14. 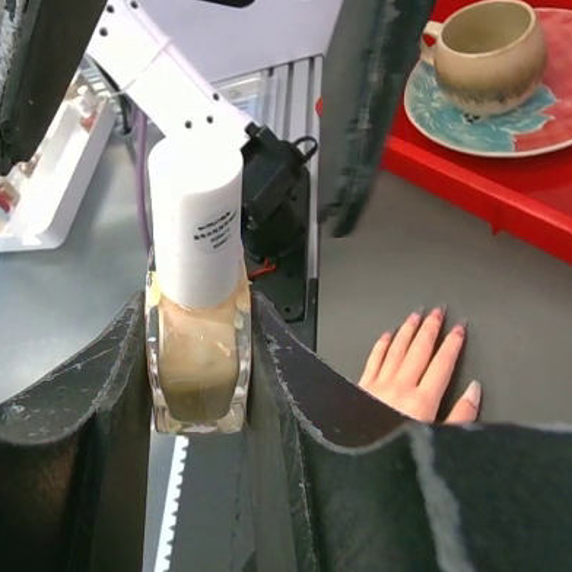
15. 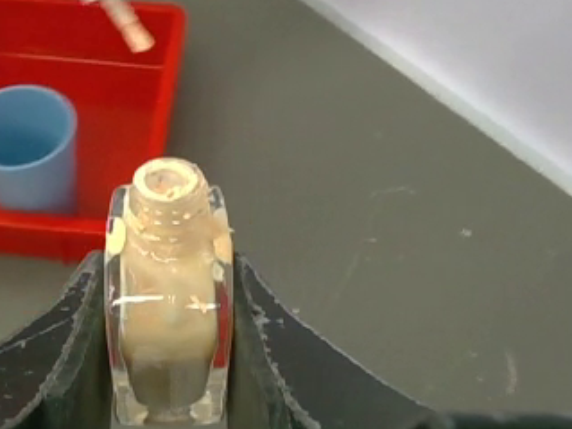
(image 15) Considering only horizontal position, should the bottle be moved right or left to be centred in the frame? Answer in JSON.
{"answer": "right"}

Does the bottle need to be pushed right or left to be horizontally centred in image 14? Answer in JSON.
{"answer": "right"}

